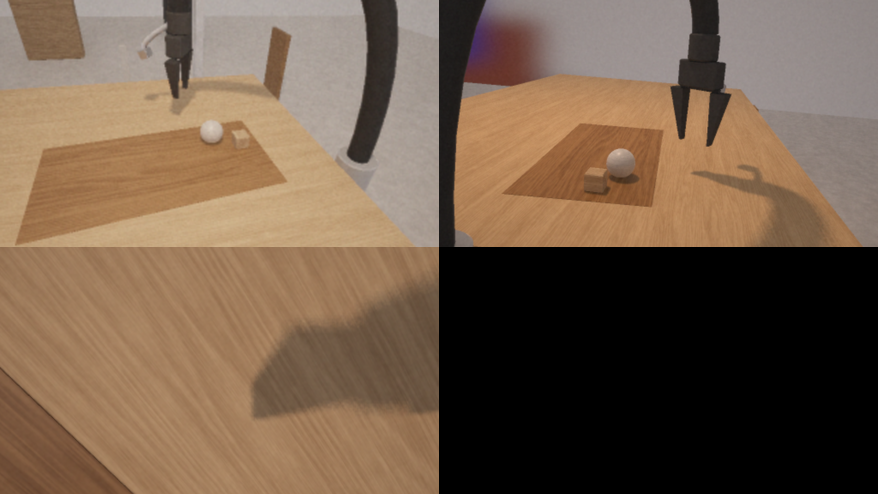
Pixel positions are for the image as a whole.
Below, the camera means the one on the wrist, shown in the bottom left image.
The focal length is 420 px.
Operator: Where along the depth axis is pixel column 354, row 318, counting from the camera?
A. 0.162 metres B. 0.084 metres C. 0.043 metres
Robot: A. 0.162 metres
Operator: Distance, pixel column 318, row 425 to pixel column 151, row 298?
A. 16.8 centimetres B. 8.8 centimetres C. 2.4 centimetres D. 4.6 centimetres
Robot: B. 8.8 centimetres
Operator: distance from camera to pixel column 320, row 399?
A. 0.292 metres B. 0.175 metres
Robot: B. 0.175 metres
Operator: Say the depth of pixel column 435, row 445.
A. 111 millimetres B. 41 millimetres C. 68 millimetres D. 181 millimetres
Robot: D. 181 millimetres
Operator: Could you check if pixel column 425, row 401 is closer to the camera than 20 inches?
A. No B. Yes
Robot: B. Yes
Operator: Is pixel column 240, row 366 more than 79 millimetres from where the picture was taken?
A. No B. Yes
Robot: B. Yes
